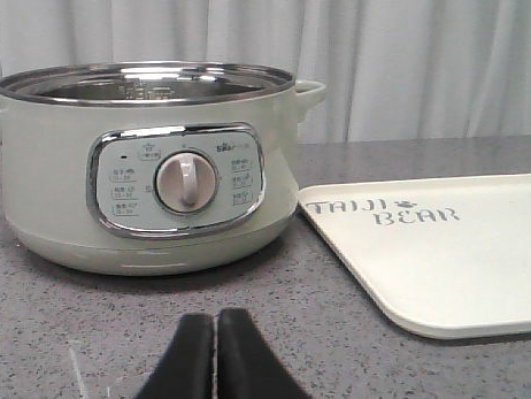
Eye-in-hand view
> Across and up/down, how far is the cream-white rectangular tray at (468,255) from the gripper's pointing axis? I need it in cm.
The alignment correction needed for the cream-white rectangular tray at (468,255) in the gripper's own frame is 20.4 cm right and 12.8 cm down.
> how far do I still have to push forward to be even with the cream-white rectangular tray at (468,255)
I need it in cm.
Around 29.5 cm to go.
